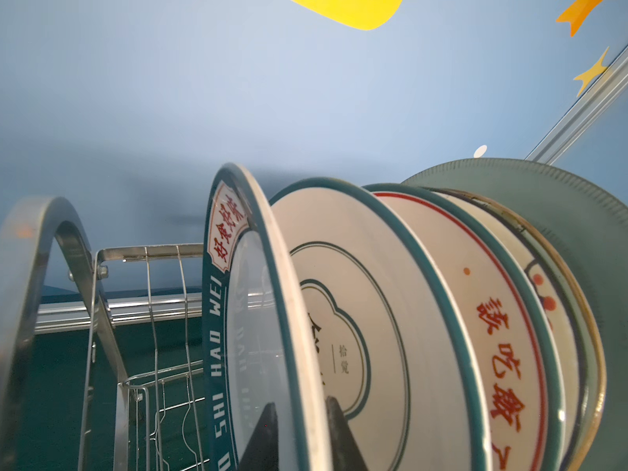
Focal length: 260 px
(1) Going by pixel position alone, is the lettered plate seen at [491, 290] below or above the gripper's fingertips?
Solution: The lettered plate seen at [491, 290] appears above the gripper's fingertips in the picture.
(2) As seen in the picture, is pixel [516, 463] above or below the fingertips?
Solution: In the picture, pixel [516, 463] is below the fingertips.
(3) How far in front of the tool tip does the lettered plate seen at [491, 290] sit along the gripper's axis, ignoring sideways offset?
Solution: Close to 37 mm.
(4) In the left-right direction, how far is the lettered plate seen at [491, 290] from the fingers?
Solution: Around 87 mm right.
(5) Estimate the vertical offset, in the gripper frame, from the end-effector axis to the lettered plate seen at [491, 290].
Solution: You'd move 24 mm up.
